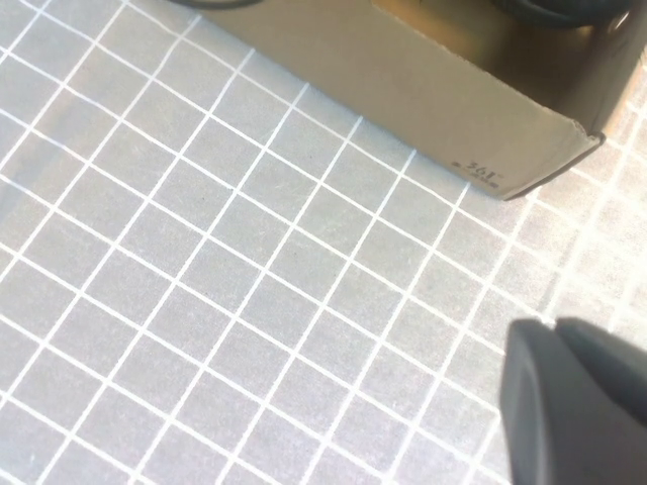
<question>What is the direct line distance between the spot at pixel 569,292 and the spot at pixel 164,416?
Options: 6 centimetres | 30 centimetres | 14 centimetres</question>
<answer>30 centimetres</answer>
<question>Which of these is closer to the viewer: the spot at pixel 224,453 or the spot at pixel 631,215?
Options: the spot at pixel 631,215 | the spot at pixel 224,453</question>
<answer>the spot at pixel 224,453</answer>
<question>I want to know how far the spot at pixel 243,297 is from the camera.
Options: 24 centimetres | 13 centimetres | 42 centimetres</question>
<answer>42 centimetres</answer>
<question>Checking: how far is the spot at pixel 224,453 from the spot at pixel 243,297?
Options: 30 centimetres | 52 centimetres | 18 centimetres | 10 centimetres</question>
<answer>10 centimetres</answer>
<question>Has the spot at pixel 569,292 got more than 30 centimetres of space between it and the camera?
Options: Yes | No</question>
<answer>Yes</answer>
